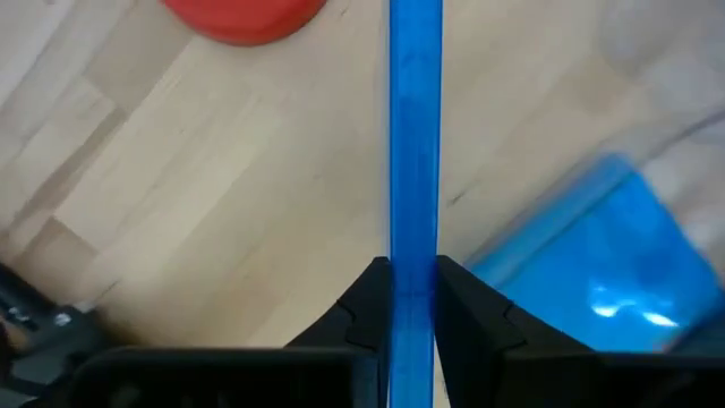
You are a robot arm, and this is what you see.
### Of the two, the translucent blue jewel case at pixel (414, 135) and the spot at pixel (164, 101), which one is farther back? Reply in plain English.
the spot at pixel (164, 101)

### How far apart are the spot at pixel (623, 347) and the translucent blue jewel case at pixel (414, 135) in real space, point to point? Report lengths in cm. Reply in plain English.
The distance is about 30.9cm.

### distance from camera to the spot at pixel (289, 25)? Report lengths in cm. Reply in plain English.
The depth is 26.6cm.

